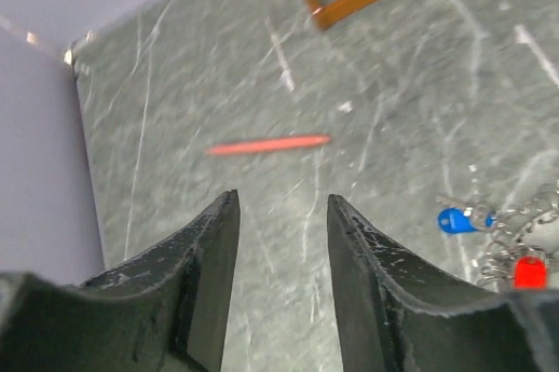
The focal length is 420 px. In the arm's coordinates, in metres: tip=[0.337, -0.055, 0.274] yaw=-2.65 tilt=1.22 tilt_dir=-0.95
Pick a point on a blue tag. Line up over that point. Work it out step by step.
Blue tag: at (453, 221)
Spot straight below the gripper: (391, 255)
Gap right in the image ≈ 0.057 m
Gap up in the image ≈ 0.027 m
Image right, in the arm's axes = (cos(yaw), sin(yaw)) = (cos(-2.65), sin(-2.65)) = (-0.882, -0.472)
Image up, in the arm's axes = (-sin(yaw), cos(yaw)) = (0.472, -0.882)
Move = gap right × image right + gap up × image up = 0.057 × (-0.882, -0.472) + 0.027 × (0.472, -0.882) = (-0.038, -0.051) m
New position = tip + move = (0.337, -0.055) + (-0.038, -0.051) = (0.299, -0.106) m
Distance to move = √((-0.038)² + (-0.051)²) = 0.064 m
Lined up already (within 0.02 m)? 0.064 ≥ 0.02, so no
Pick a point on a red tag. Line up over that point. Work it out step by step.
Red tag: at (530, 269)
Spot straight below the gripper: (391, 255)
Gap right in the image ≈ 0.109 m
Gap up in the image ≈ -0.014 m
Image right, in the arm's axes = (cos(yaw), sin(yaw)) = (cos(-2.65), sin(-2.65)) = (-0.882, -0.472)
Image up, in the arm's axes = (-sin(yaw), cos(yaw)) = (0.472, -0.882)
Move = gap right × image right + gap up × image up = 0.109 × (-0.882, -0.472) + (-0.014) × (0.472, -0.882) = (-0.103, -0.039) m
New position = tip + move = (0.337, -0.055) + (-0.103, -0.039) = (0.234, -0.094) m
Distance to move = √((-0.103)² + (-0.039)²) = 0.110 m
Lined up already (within 0.02 m)? 0.110 ≥ 0.02, so no
